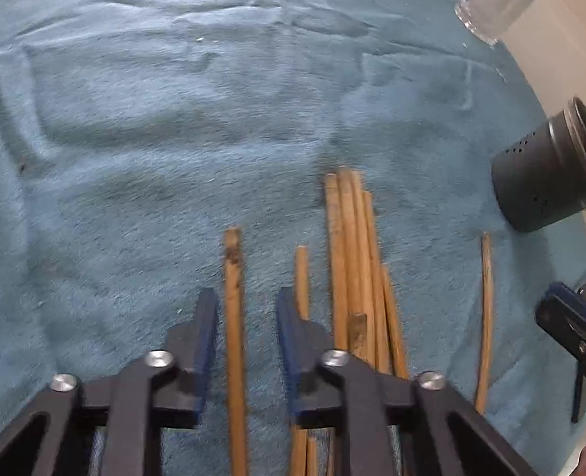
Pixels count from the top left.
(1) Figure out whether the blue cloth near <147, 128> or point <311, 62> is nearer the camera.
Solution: the blue cloth near <147, 128>
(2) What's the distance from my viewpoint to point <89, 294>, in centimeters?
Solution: 11.8 cm
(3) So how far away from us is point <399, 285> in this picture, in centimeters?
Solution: 17.1 cm
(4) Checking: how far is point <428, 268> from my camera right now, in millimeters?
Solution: 181 mm
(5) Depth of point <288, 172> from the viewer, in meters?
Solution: 0.165 m
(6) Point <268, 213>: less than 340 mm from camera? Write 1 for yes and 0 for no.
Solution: 1
